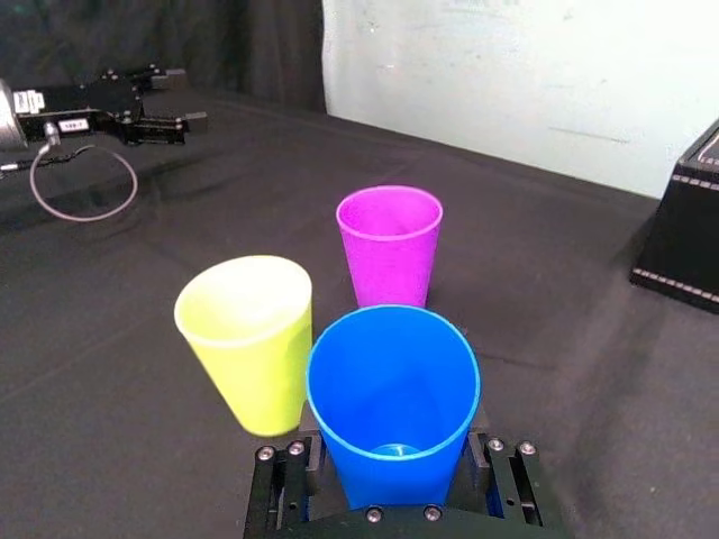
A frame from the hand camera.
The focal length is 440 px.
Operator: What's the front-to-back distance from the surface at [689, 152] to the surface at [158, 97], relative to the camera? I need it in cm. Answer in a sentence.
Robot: The gap is 52.8 cm.
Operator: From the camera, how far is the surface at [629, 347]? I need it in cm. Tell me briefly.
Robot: Somewhere near 27.6 cm.
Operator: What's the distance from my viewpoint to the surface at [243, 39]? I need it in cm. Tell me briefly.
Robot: Somewhere near 87.0 cm.
